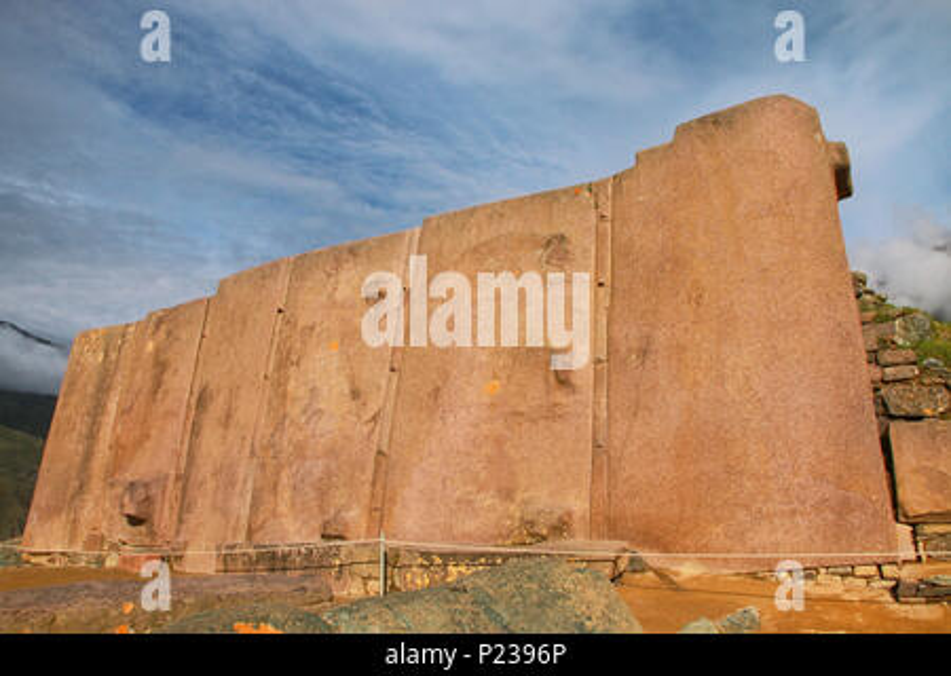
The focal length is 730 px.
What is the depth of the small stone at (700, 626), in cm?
297.9
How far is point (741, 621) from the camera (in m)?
3.247
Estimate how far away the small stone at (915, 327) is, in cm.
462.1
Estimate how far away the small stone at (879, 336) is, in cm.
472.3
